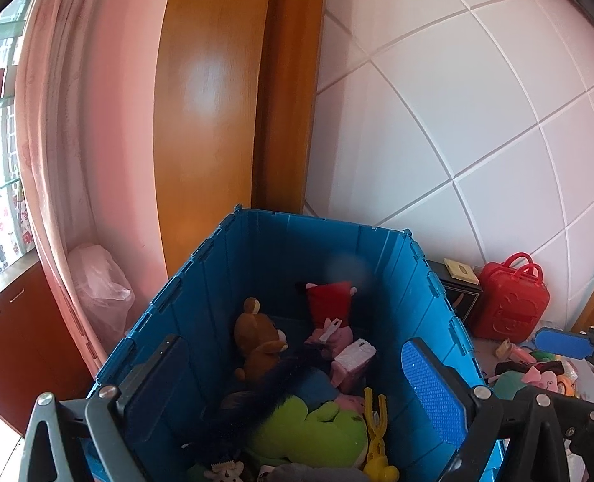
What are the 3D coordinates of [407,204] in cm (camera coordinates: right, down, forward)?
(32.5, -11.2, 70.4)

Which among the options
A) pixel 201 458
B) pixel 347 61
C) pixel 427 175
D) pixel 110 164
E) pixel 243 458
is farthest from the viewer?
pixel 110 164

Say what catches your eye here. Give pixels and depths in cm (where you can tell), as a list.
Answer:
- white bottle [263,481]: 23.8 cm
- pink curtain [51,156]
- green plush [310,434]: 30.0 cm
- yellow clip toy [377,436]: 30.3 cm
- brown bear [258,336]: 48.2 cm
- blue plastic crate [325,239]: 59.0 cm

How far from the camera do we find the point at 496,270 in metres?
0.61

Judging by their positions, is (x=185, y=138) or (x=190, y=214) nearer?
(x=185, y=138)

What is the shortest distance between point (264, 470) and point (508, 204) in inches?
37.19

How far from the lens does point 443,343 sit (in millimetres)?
289

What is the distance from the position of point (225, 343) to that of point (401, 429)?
363 mm

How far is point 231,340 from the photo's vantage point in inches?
19.46

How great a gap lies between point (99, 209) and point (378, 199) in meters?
1.16

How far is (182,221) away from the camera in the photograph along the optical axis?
0.68 meters

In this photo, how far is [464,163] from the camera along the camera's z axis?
2.016ft

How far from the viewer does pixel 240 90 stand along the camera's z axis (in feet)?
1.66

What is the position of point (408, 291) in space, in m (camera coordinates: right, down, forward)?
(0.213, 0.093, 0.452)

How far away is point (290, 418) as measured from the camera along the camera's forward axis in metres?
0.32

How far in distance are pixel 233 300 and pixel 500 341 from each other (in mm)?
848

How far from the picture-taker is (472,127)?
563 mm

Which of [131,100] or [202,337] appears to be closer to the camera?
[202,337]
